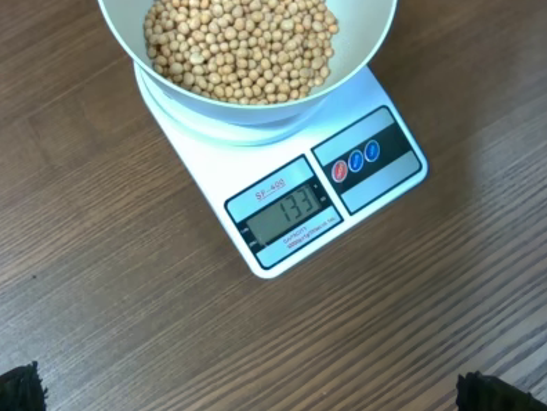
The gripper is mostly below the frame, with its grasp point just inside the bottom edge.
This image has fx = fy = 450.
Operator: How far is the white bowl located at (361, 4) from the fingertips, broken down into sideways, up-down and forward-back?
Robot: The move is 0.062 m right, 0.078 m up and 0.243 m forward.
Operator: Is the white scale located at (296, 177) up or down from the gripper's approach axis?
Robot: For pointing at the white scale located at (296, 177), the required vertical shift in the tool frame is down.
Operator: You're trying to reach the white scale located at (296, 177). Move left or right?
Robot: Right, I think.
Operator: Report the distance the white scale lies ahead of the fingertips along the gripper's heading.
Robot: 0.229 m along the approach axis.
